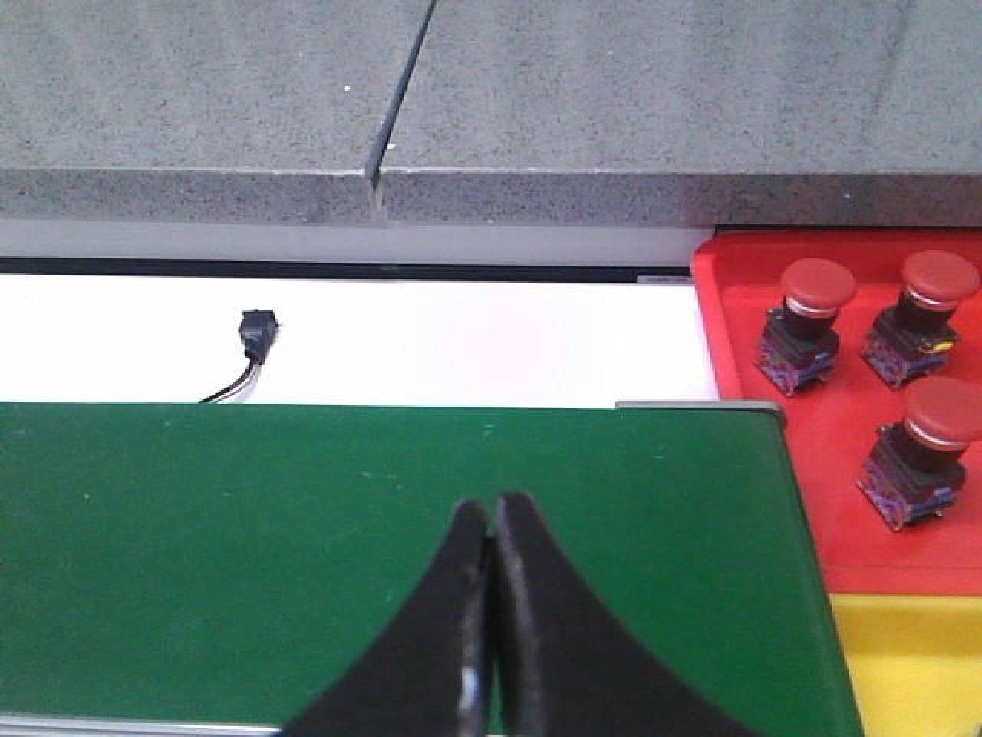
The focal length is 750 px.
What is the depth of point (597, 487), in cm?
33.0
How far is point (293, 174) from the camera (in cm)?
47.0
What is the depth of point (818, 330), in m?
0.414
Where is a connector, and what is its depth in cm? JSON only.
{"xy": [257, 330], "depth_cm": 48.8}
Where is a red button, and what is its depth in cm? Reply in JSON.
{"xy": [939, 275], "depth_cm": 40.1}
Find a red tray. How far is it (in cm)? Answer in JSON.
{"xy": [932, 556], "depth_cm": 37.2}
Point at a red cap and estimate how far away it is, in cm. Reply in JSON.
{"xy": [942, 406], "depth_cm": 34.2}
